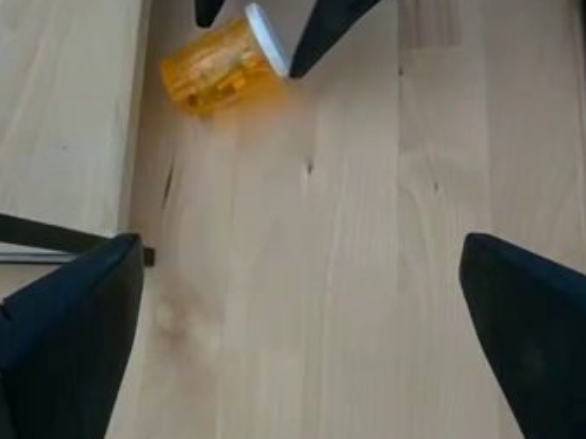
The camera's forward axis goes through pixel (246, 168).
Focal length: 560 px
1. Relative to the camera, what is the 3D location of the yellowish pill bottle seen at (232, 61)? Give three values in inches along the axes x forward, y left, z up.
(12.4, 0.3, 2.4)
